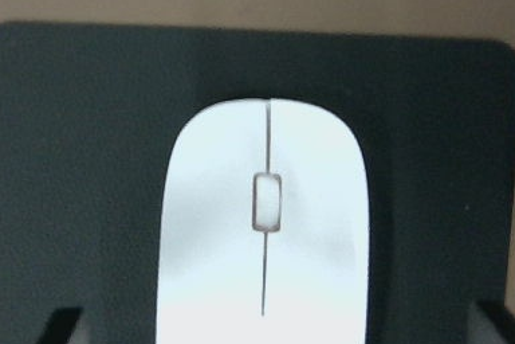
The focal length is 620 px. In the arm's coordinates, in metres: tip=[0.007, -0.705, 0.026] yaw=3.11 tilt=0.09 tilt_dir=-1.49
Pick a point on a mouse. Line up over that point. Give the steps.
Mouse: at (262, 274)
Spot straight below the gripper: (273, 310)
Offset right in the image ≈ -0.003 m
Offset up in the image ≈ 0.010 m
Image right, in the arm's axes = (cos(yaw), sin(yaw)) = (cos(3.11), sin(3.11)) = (-1.000, 0.032)
Image up, in the arm's axes = (-sin(yaw), cos(yaw)) = (-0.032, -1.000)
Move = offset right * image right + offset up * image up = -0.003 * (-1.000, 0.032) + 0.010 * (-0.032, -1.000) = (0.003, -0.010) m
Target = tip + move = (0.007, -0.705) + (0.003, -0.010) = (0.010, -0.715) m
Distance to move = sqrt(0.003^2 + (-0.010)^2) = 0.010 m
Lined up before moving (within 0.02 m)? 0.010 < 0.02, so yes
